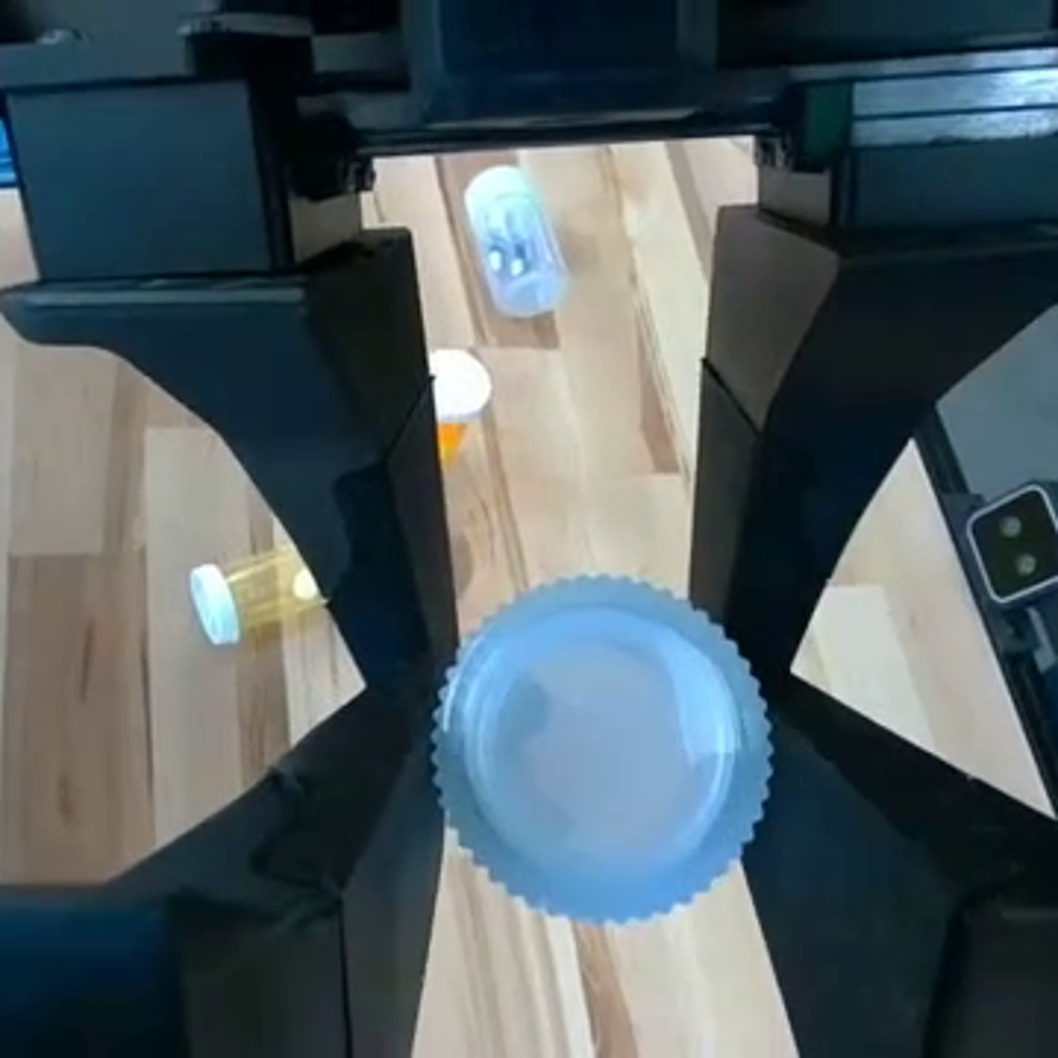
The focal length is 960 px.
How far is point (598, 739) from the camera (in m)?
0.085
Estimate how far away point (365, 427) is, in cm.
9.3
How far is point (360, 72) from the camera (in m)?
0.084
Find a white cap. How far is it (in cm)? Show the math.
Pixel: (218, 612)
Edge pixels: (202, 569), (228, 644)
Apparent size = sqrt((228 - 202)^2 + (644 - 569)^2) = 79 px
Real size ≈ 2.7 cm
Depth = focal length * real size / apparent size = 960 * 2.7 / 79 = 32.8 cm
